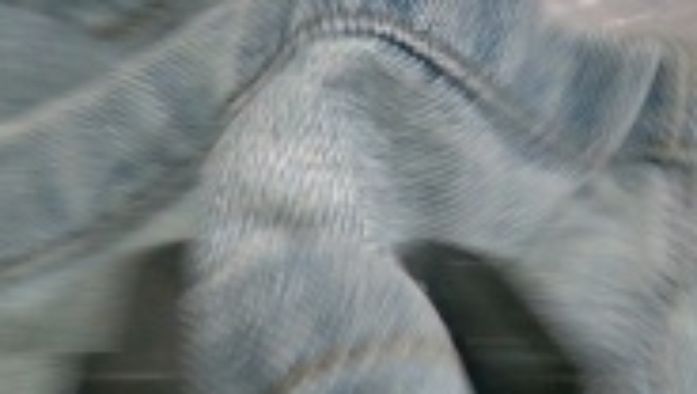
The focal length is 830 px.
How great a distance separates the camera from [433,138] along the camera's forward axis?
134mm

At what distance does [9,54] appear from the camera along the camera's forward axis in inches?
5.99

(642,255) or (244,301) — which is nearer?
(244,301)

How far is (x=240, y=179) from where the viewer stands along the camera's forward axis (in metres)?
0.105

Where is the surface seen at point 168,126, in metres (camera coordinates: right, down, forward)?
(-0.032, -0.012, 0.146)

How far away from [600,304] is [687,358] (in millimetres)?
12

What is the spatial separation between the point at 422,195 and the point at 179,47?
57 mm

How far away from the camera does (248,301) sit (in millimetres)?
89

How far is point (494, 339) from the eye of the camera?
0.085 meters

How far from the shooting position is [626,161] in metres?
0.153

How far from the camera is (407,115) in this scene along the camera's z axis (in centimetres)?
13.3

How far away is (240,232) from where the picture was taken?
0.098 meters

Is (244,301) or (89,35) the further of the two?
(89,35)

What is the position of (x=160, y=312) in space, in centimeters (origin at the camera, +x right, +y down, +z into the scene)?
(-2.0, 1.2, 8.7)

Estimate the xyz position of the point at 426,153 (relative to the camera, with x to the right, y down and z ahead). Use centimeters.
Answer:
(1.1, -0.6, 13.1)

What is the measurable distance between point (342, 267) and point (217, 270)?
1.5 cm

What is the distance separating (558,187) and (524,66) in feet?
0.075

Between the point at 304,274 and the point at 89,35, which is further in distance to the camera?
the point at 89,35

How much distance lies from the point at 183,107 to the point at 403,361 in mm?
83

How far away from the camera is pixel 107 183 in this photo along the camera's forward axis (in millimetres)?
141

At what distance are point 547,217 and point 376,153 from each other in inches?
1.31
